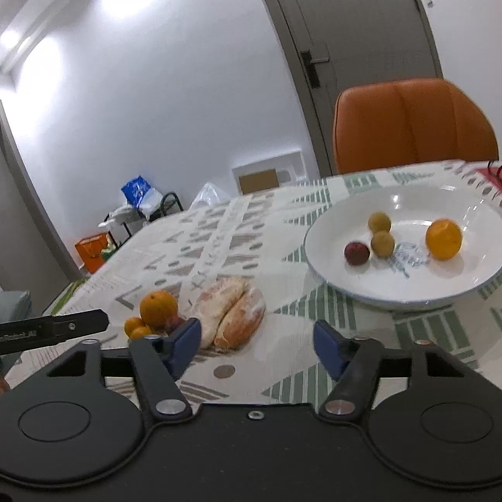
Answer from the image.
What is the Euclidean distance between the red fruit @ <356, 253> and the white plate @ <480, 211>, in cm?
14.6

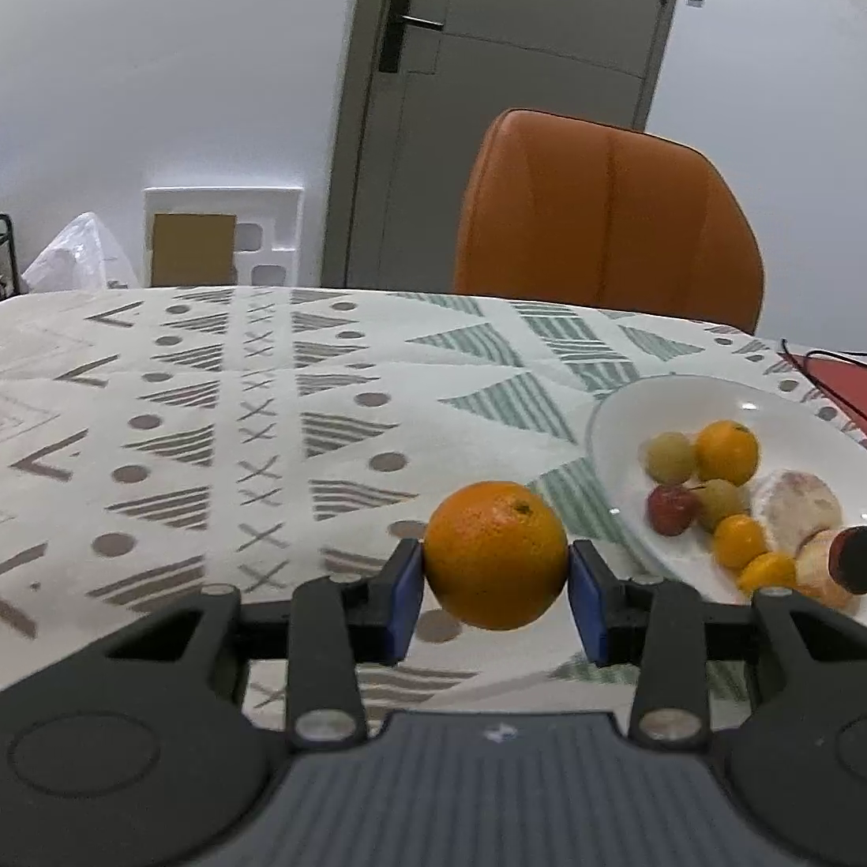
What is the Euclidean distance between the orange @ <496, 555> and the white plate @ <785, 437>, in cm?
27.3

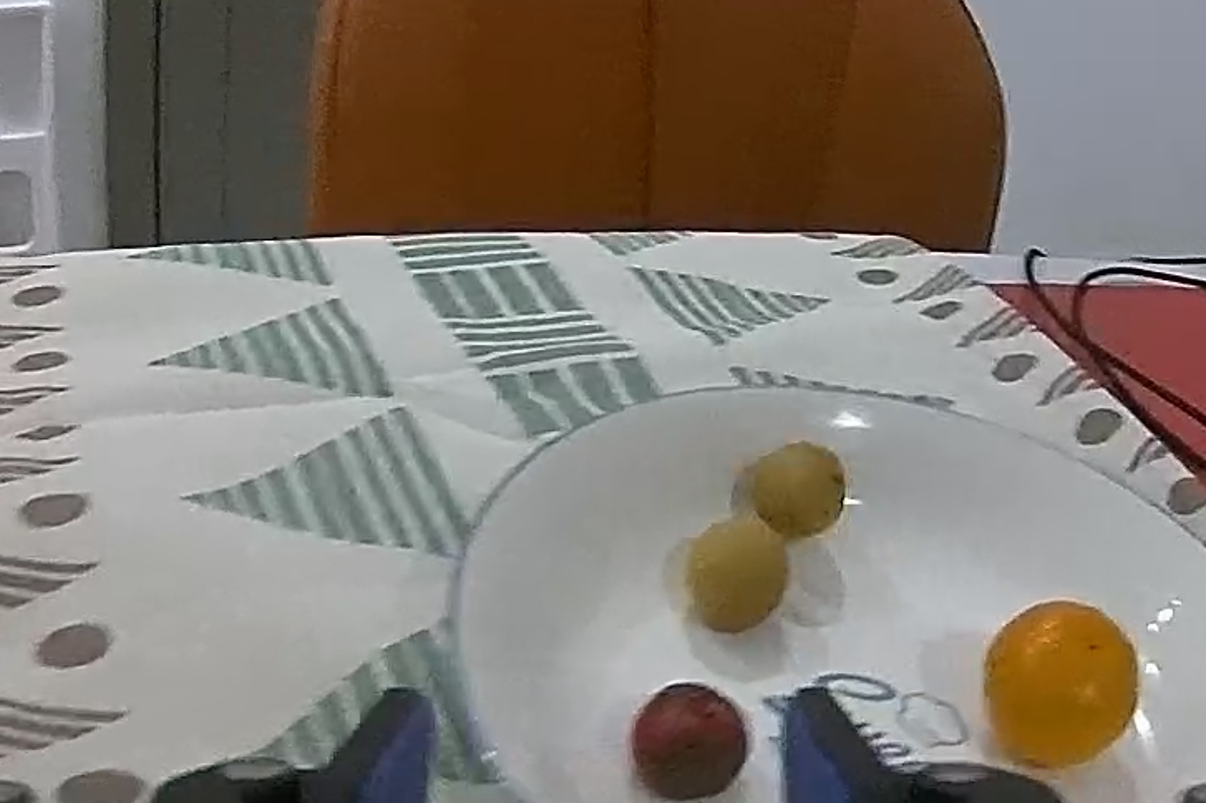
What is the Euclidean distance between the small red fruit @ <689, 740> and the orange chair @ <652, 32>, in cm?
59.2

